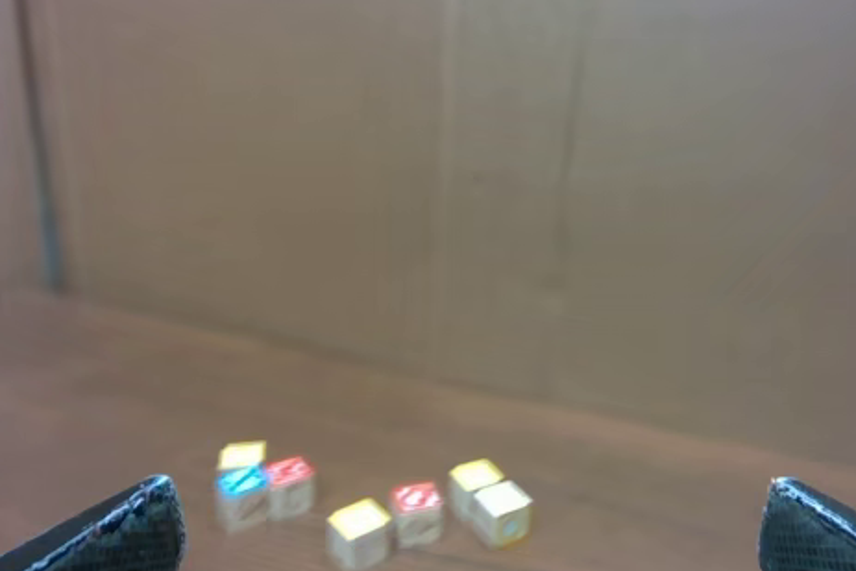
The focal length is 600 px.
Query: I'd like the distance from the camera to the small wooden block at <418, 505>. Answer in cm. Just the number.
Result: 42.5
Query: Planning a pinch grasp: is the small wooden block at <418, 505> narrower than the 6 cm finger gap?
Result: Yep.
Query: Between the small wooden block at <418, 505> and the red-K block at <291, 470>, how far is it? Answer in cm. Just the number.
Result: 10.6
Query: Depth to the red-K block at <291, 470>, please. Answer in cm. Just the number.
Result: 45.6
